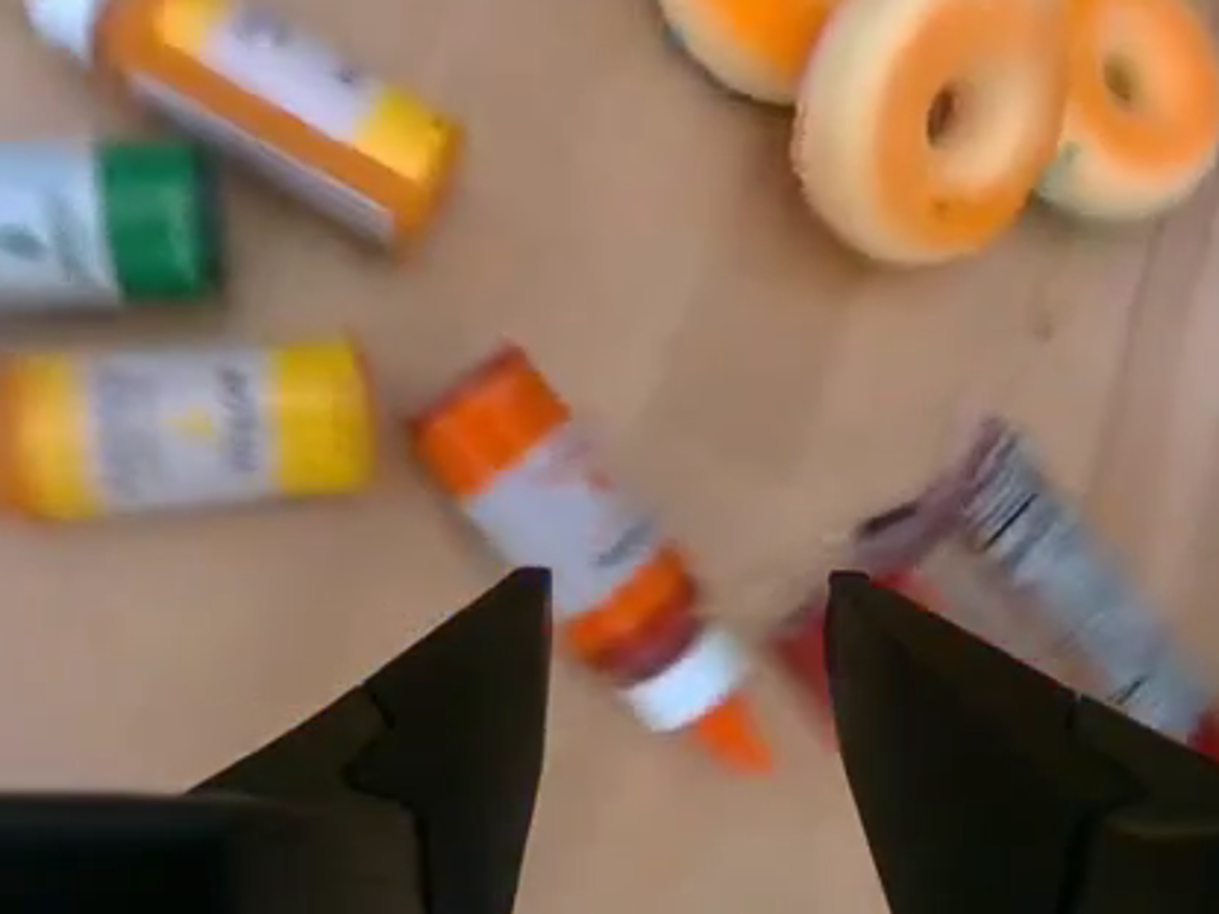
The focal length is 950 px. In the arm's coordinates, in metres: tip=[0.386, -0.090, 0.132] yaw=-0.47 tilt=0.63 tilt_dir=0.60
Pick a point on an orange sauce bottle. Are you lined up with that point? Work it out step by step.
Orange sauce bottle: at (583, 553)
Where the gripper would land if lowered vertically: (460, 623)
Gap right in the image ≈ 0.022 m
Gap up in the image ≈ 0.016 m
Image right, in the arm's axes = (cos(yaw), sin(yaw)) = (cos(-0.47), sin(-0.47)) = (0.892, -0.453)
Image up, in the arm's axes = (-sin(yaw), cos(yaw)) = (0.453, 0.892)
Move = gap right * image right + gap up * image up = 0.022 * (0.892, -0.453) + 0.016 * (0.453, 0.892) = (0.027, 0.004) m
New position = tip + move = (0.386, -0.090) + (0.027, 0.004) = (0.413, -0.086) m
Length of the move = sqrt(0.027^2 + 0.004^2) = 0.027 m
Lined up (within 0.02 m)? 0.027 >= 0.02, so no
